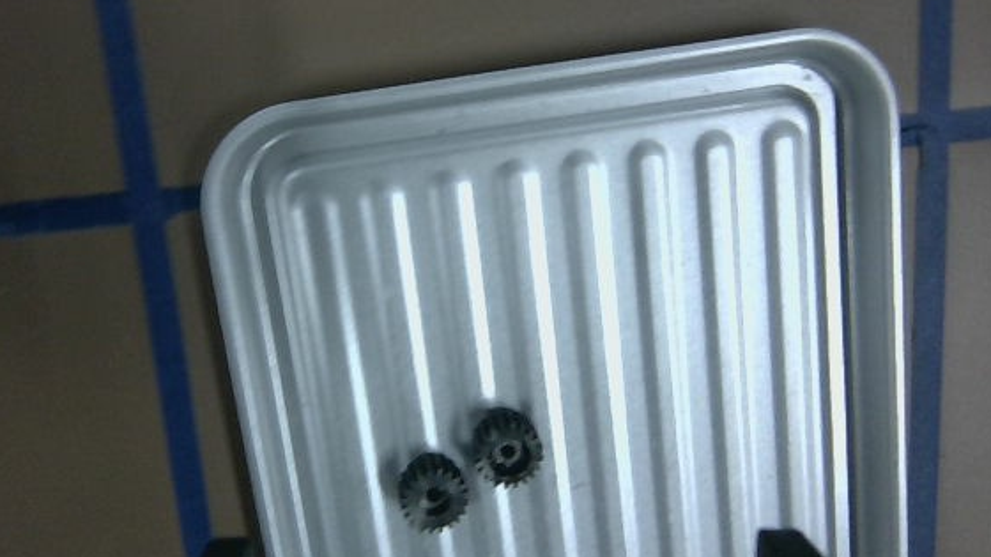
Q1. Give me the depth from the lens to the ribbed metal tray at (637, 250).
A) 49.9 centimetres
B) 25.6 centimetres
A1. B) 25.6 centimetres

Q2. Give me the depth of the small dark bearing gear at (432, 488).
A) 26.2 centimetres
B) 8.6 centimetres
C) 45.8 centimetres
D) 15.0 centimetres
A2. A) 26.2 centimetres

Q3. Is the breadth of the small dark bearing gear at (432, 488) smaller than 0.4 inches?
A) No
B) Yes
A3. A) No

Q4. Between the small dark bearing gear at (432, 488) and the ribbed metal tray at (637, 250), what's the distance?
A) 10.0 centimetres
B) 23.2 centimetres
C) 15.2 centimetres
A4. A) 10.0 centimetres

